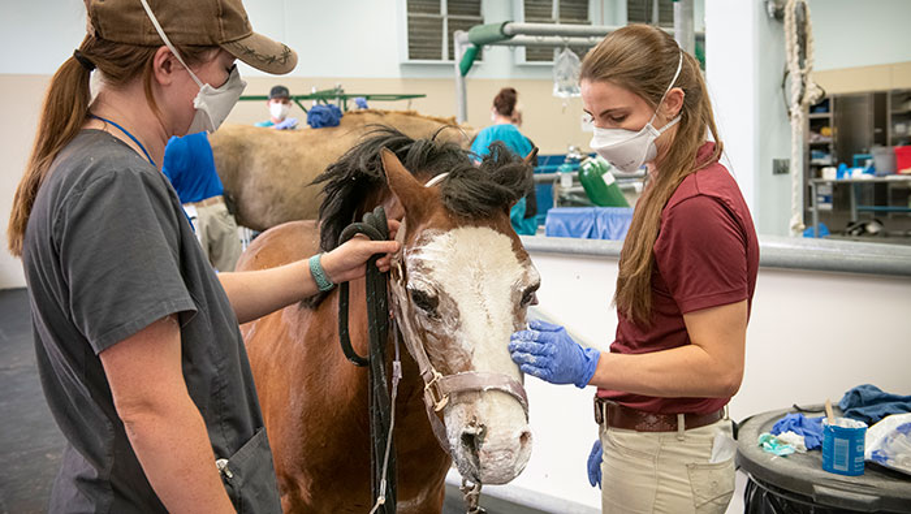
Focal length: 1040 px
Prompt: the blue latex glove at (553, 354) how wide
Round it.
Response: 0.1 m

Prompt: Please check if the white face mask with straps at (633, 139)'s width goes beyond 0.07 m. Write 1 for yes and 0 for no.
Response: 1

